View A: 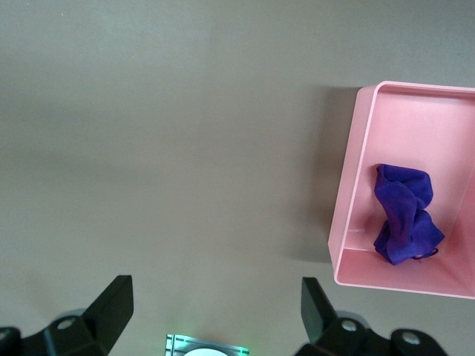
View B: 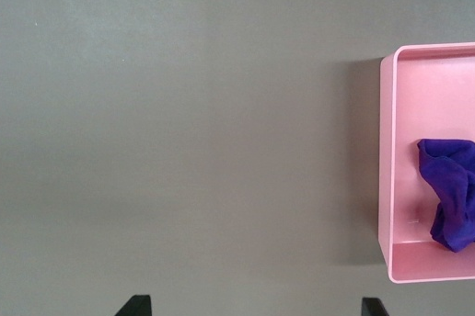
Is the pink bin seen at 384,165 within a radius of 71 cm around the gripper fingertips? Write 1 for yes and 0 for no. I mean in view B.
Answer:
1
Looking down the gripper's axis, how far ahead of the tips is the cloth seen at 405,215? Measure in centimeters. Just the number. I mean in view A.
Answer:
31
